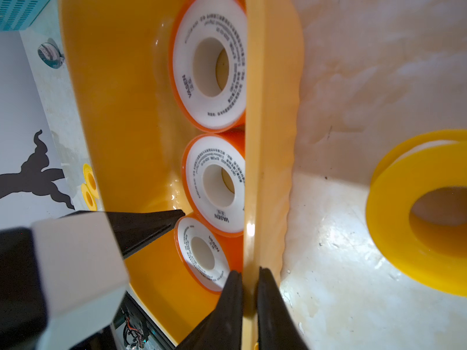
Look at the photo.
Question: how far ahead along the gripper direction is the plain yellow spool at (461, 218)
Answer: 8 mm

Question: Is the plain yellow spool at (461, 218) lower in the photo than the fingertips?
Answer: No

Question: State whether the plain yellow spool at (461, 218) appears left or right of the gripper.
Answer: Right

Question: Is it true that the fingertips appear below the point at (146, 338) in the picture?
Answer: No

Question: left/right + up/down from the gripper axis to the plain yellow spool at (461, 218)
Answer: 94 mm right; 30 mm up

